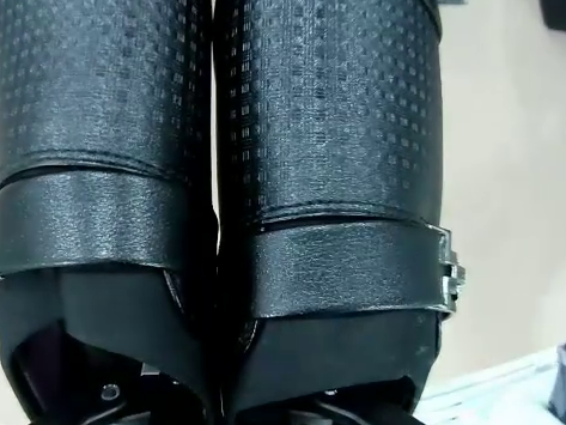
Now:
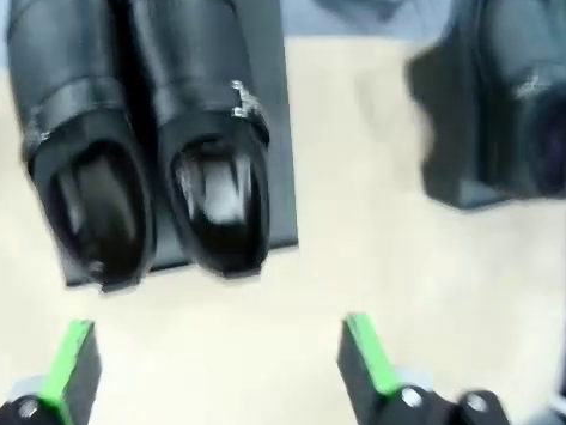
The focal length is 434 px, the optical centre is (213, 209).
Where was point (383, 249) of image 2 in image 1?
[496, 78]
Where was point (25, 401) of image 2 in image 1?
on the gripper
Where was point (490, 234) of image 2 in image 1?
out of view
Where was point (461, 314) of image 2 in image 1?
[556, 175]
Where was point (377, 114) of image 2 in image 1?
out of view
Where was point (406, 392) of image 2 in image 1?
on the gripper
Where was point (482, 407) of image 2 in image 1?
on the gripper
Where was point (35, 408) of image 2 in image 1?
on the gripper
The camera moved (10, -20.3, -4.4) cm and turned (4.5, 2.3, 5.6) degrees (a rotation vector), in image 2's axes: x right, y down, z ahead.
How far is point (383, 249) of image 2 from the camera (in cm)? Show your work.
Same point in image 1: (496, 78)
Lens distortion: too large to triangulate
Depth by eye: about 49.6 cm
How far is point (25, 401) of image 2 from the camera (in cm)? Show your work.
Same point in image 1: it moves with the camera, so can't triangulate
Depth by eye: about 9.0 cm
